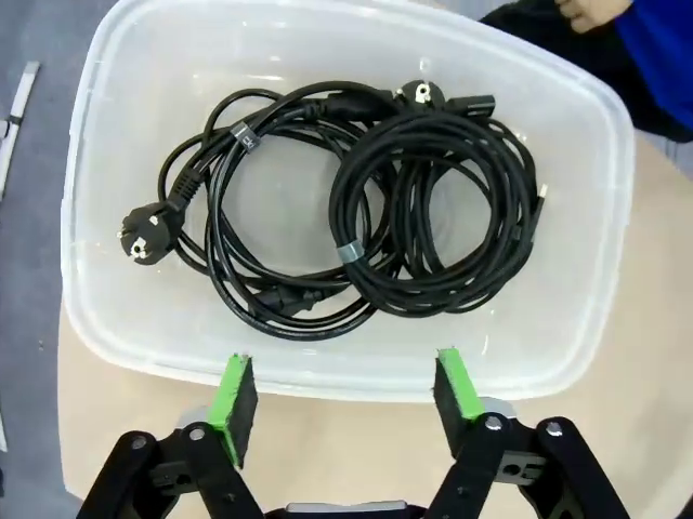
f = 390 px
which one is more distant the round power plug at (x=143, y=230) or the spot at (x=658, y=293)
[A] the round power plug at (x=143, y=230)
[B] the spot at (x=658, y=293)

B

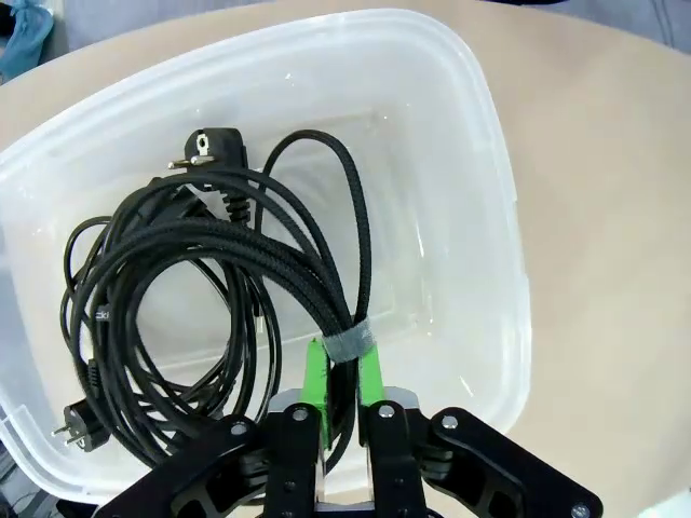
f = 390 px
which one is more distant the round power plug at (x=205, y=146) or the spot at (x=187, y=72)
[A] the round power plug at (x=205, y=146)
[B] the spot at (x=187, y=72)

A

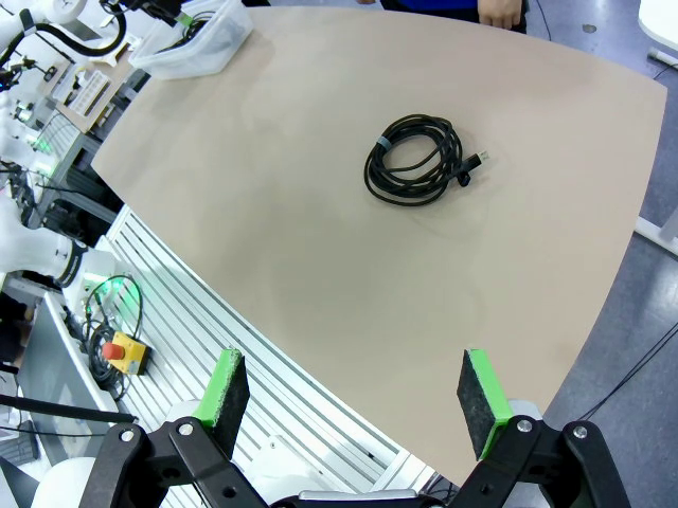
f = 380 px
which one is more distant the bin at (x=197, y=43) or the coil at (x=417, y=163)
[A] the coil
[B] the bin

B

